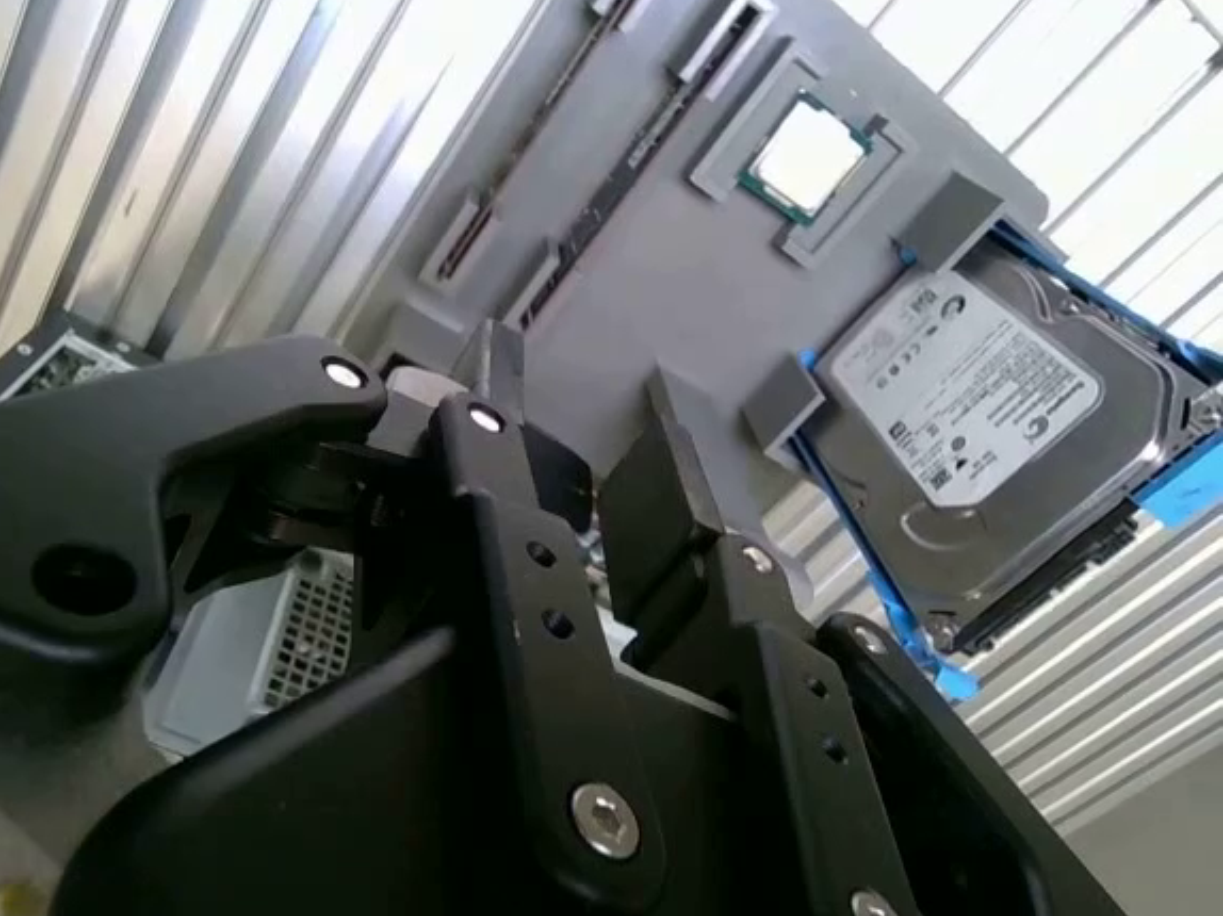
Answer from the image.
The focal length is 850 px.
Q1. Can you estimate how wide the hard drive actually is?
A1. About 10.3 cm across.

